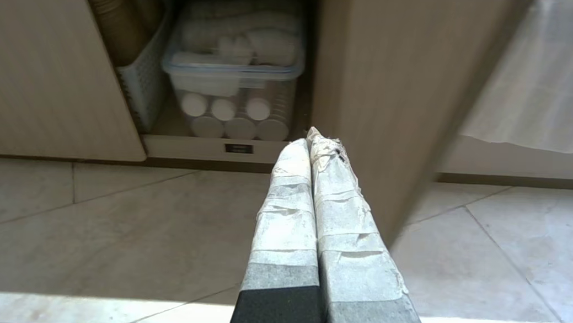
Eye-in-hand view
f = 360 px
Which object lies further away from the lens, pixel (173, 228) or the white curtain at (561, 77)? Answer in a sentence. Of pixel (173, 228) and the white curtain at (561, 77), the one farther from the camera is pixel (173, 228).
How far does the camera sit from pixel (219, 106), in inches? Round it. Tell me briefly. Pixel (219, 106) appears at a camera distance of 33 in.
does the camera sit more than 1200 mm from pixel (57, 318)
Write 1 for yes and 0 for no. 0
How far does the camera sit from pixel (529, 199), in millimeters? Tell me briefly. In camera coordinates, pixel (529, 199) has a depth of 927 mm.
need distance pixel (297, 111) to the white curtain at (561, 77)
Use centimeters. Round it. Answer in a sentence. Between pixel (297, 111) and the white curtain at (561, 77), the distance is 54 cm.
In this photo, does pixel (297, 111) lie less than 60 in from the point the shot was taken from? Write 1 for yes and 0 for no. 1
